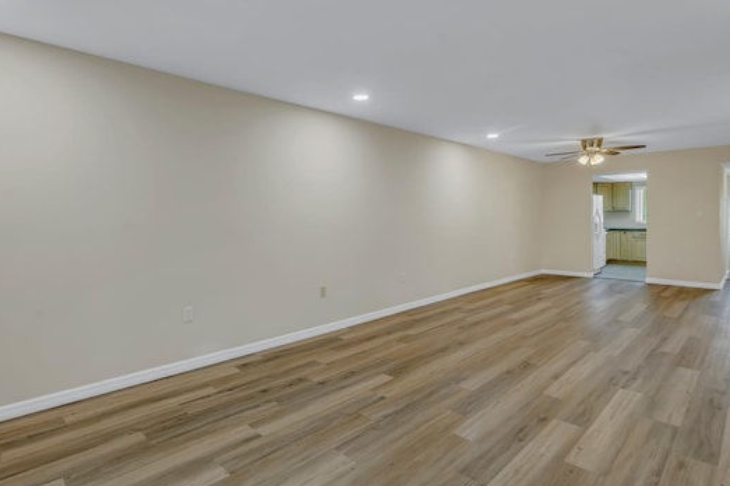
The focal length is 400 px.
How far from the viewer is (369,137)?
16.0ft

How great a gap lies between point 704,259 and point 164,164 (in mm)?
8259

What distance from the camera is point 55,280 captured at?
2565 millimetres

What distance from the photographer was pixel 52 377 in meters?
2.56

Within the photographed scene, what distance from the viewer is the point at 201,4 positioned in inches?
86.0

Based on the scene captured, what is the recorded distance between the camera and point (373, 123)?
4.91 m

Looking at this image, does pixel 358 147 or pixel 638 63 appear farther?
pixel 358 147

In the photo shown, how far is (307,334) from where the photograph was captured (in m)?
4.16

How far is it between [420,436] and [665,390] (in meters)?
1.93

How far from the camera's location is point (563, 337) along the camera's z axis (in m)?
4.22

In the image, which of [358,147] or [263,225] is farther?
[358,147]

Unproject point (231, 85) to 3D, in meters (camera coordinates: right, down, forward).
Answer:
(-1.17, -1.36, 3.45)

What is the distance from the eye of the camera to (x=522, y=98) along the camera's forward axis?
161 inches

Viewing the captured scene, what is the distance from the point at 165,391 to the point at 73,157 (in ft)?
5.80

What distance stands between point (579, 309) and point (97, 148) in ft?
18.5

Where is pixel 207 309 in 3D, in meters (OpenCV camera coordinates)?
(-1.36, 0.57, 3.36)

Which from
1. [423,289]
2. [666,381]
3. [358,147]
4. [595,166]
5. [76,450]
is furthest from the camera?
[595,166]

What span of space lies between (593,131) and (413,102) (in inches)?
118

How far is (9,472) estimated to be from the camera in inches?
74.4

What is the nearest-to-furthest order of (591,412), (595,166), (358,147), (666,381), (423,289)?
(591,412) < (666,381) < (358,147) < (423,289) < (595,166)

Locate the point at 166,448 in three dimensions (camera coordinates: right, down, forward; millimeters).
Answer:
(-1094, 1134, 2119)

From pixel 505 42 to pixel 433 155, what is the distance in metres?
3.09

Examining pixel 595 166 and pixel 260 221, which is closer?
pixel 260 221
